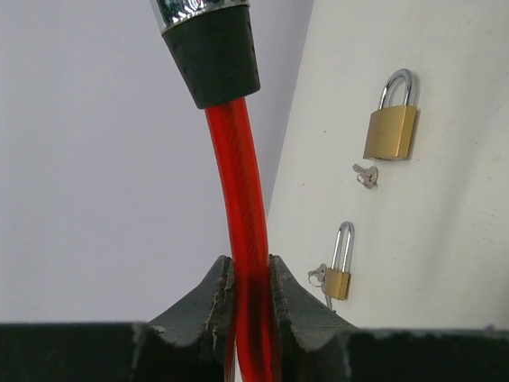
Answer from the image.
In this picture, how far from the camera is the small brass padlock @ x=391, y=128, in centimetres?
It's 27.2 cm away.
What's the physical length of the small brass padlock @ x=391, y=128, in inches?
I'd guess 2.9 in.
